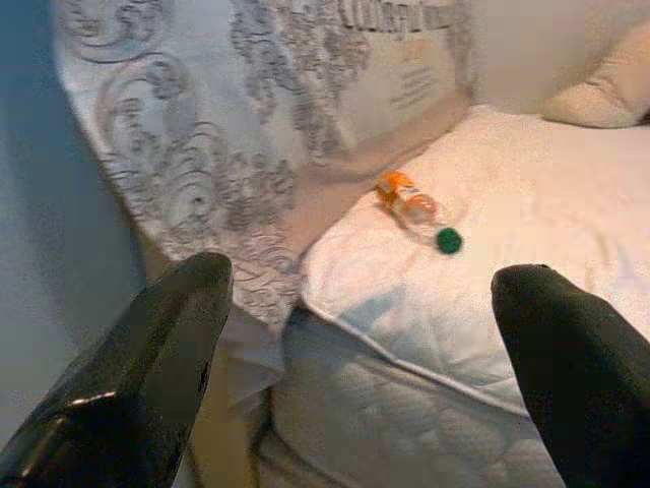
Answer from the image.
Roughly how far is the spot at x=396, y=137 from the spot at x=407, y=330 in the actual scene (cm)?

About 53.0 centimetres.

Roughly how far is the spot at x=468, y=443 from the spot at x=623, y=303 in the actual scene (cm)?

About 22.9 centimetres.

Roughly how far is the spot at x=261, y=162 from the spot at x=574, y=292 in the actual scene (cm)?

About 46.3 centimetres.

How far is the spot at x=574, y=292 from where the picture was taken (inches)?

About 3.2 inches.

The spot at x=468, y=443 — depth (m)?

About 0.452 metres.

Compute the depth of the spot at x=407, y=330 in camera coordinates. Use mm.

About 467 millimetres.

